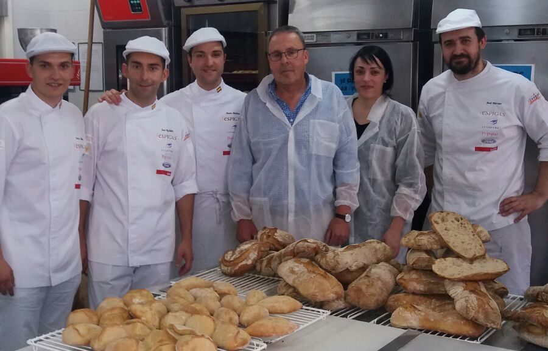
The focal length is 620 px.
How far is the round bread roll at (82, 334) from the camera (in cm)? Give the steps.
Opposite edges: (62, 332), (100, 332)
Actual size ≈ 7.5 cm
Apparent size = 100 − 62 = 38 px
Distance = focal length × actual size ÷ apparent size = 620 × 7.5 ÷ 38 = 122.4 cm
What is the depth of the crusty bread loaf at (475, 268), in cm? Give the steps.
Opposite edges: (432, 269), (509, 268)
Actual size ≈ 17.7 cm
Apparent size = √((509 − 432)² + (269 − 268)²) = 77 px
Distance = focal length × actual size ÷ apparent size = 620 × 17.7 ÷ 77 = 142.5 cm
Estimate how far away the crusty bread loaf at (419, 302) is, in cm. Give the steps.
Opposite edges: (385, 304), (452, 300)
Actual size ≈ 15.7 cm
Apparent size = √((452 − 385)² + (304 − 300)²) = 67 px
Distance = focal length × actual size ÷ apparent size = 620 × 15.7 ÷ 67 = 145.3 cm
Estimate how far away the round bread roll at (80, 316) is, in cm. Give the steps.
Opposite edges: (67, 318), (98, 316)
Actual size ≈ 6.6 cm
Apparent size = √((98 − 67)² + (318 − 316)²) = 31 px
Distance = focal length × actual size ÷ apparent size = 620 × 6.6 ÷ 31 = 132.0 cm
